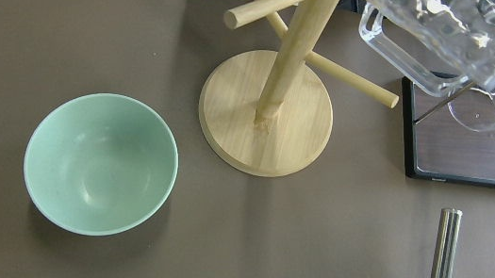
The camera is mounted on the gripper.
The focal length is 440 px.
Operator: Where is the wooden stand at pixel (264, 105) vertically in the frame compared to the green bowl at pixel (101, 156), up or down?
(a) down (b) up
Robot: b
Operator: In the picture, would the wooden stand at pixel (264, 105) be moved right or left to get to the green bowl at pixel (101, 156)?
(a) right (b) left
Robot: b
Operator: Is the green bowl at pixel (101, 156) too wide relative to a 73 millimetres gripper opening?
(a) Yes (b) No
Robot: a
